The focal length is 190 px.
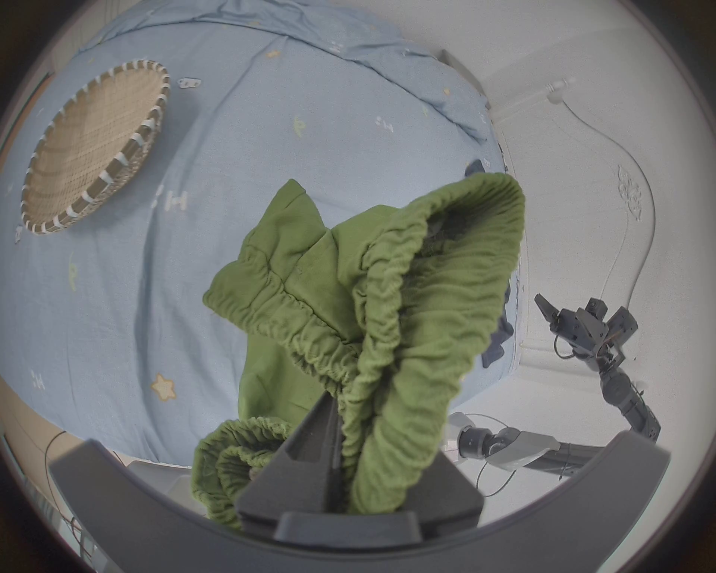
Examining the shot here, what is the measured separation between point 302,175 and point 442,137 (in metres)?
0.478

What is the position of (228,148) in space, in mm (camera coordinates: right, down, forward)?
(-187, -201, 210)

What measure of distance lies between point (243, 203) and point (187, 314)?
0.528 feet

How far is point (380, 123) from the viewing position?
348 millimetres

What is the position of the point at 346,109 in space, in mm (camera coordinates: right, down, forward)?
(-22, -363, 308)

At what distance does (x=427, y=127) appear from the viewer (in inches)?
16.90

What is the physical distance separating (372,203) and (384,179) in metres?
0.066

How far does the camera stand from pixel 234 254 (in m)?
0.220

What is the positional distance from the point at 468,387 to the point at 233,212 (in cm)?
67.0

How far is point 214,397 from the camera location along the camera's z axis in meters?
0.195

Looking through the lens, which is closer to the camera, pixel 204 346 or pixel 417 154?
pixel 204 346

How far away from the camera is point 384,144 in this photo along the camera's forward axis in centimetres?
34.8

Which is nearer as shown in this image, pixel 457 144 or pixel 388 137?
pixel 388 137

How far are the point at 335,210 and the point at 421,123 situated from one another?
1.345ft

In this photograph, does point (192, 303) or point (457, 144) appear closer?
point (192, 303)

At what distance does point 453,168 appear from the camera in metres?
0.468

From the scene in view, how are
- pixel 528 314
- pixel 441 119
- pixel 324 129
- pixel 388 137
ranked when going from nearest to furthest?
pixel 324 129 → pixel 388 137 → pixel 441 119 → pixel 528 314

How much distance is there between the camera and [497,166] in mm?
655

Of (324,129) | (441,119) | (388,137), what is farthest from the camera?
(441,119)

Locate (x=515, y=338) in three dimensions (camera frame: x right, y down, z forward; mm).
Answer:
(637, 211, 633)

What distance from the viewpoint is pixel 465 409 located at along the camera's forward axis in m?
0.464

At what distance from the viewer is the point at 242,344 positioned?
0.221 meters

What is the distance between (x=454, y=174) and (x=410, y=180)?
0.682 ft
